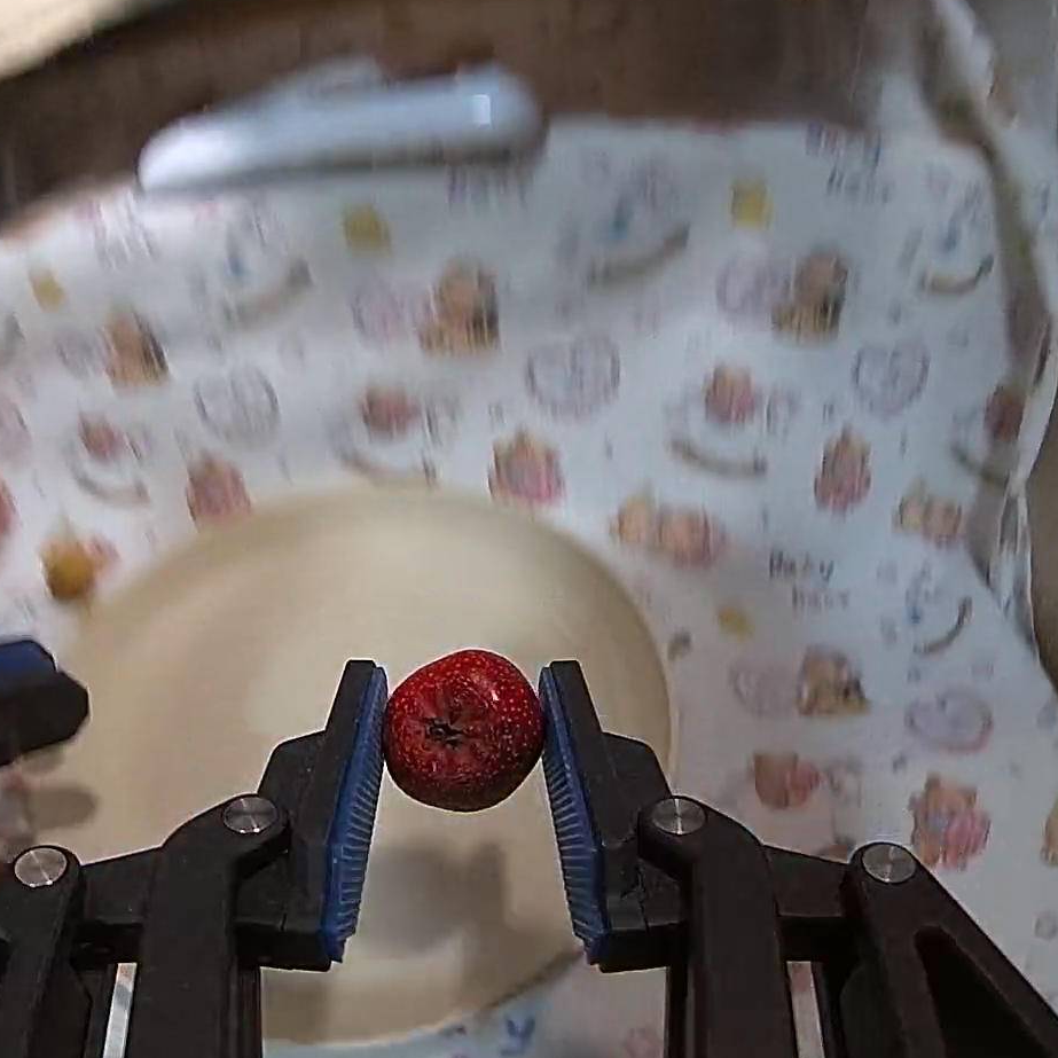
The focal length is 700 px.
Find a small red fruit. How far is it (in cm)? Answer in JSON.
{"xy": [464, 727], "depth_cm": 10.8}
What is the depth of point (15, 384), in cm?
26.5
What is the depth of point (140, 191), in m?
0.21
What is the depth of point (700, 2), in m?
0.19
